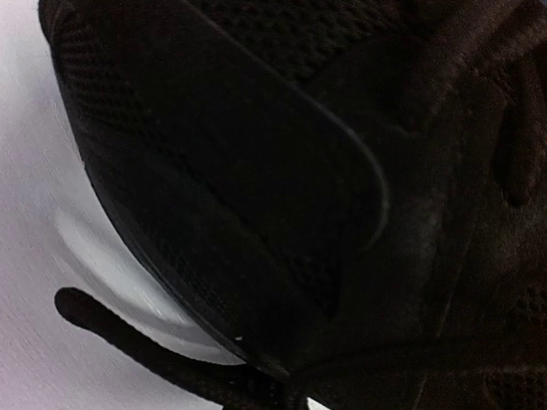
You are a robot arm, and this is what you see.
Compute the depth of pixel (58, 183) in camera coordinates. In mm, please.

Somewhere near 81 mm.

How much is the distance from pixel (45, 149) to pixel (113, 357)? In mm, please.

Best guess: 63 mm.

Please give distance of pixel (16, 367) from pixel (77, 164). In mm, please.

I get 65 mm.

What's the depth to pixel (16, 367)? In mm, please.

It's 74 mm away.

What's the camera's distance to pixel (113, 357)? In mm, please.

Its depth is about 84 mm.

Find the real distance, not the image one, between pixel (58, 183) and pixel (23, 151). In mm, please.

Straight line: 15 mm.

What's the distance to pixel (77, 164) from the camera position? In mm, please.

I'd estimate 83 mm.

